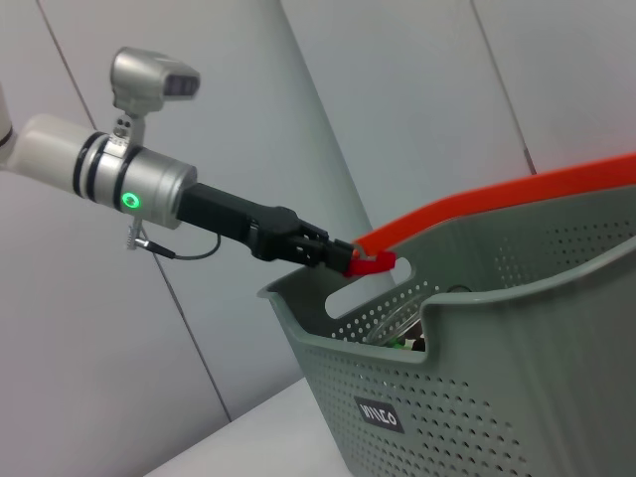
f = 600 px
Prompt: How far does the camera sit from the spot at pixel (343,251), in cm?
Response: About 54.7 centimetres from the camera.

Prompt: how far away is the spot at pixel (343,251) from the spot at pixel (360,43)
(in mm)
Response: Around 339 millimetres.

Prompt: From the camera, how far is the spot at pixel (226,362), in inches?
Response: I'd say 34.7 inches.

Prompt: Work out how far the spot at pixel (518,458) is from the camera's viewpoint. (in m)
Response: 0.310 metres from the camera.

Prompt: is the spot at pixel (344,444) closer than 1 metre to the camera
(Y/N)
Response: Y.

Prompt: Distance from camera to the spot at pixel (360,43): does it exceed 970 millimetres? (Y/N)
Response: N.

